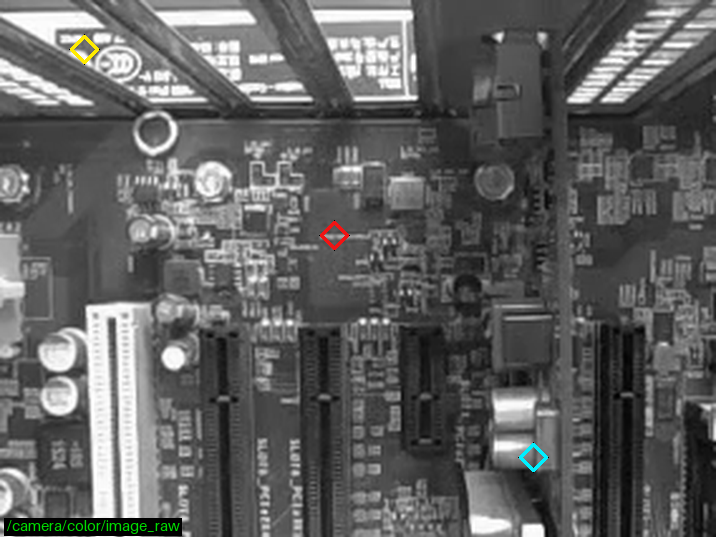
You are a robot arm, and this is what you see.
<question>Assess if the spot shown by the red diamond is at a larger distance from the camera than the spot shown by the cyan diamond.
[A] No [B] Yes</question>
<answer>[B]</answer>
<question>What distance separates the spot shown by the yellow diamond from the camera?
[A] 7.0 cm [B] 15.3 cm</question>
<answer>[B]</answer>
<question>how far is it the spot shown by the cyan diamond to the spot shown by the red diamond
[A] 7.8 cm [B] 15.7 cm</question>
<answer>[A]</answer>
